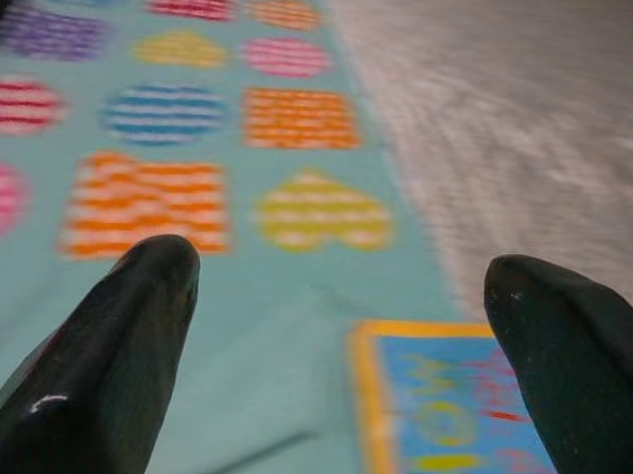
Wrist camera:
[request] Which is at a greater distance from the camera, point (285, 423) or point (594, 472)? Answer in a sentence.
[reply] Checking point (285, 423) against point (594, 472), the farther from the camera turns out to be point (285, 423).
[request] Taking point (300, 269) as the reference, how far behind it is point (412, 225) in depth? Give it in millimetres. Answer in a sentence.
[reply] Point (412, 225) sits deeper in the scene than point (300, 269), by 66 mm.
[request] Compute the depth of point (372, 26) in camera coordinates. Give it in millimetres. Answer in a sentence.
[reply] Along the camera's viewing axis, point (372, 26) is 834 mm out.
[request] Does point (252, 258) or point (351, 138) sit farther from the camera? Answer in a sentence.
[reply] Given point (252, 258) and point (351, 138), the farther one from the lens is point (351, 138).
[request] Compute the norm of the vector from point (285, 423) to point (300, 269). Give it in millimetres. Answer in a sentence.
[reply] A string stretched from point (285, 423) to point (300, 269) would measure 139 mm.
